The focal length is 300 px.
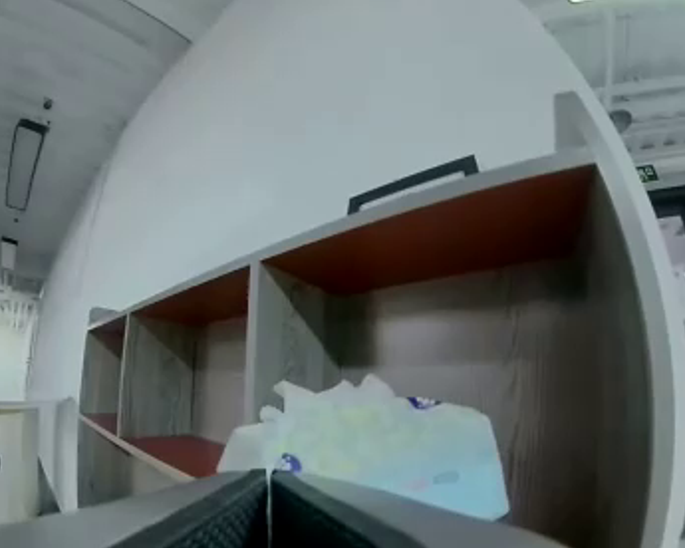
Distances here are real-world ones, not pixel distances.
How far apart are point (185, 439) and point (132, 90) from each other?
2129 millimetres

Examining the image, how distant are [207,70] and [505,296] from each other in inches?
47.15

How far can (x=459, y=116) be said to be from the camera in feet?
1.137

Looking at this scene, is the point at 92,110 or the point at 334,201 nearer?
the point at 334,201

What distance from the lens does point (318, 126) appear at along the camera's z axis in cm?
47.9

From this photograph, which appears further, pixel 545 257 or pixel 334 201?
pixel 334 201

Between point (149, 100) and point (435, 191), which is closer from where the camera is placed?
point (435, 191)

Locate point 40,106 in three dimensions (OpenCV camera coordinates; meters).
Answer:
(-1.950, -1.298, 1.334)

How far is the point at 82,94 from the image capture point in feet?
4.590

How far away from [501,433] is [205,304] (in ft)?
1.202

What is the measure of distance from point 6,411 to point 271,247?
107.9 cm

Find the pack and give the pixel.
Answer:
(404, 445)

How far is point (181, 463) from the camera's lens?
253 mm

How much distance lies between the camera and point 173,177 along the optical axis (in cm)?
79.4

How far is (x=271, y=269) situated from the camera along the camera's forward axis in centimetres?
26.2

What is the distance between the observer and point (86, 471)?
427 mm

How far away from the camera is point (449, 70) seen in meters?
0.373

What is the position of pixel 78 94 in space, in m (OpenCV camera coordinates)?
(-1.608, -1.281, 1.385)
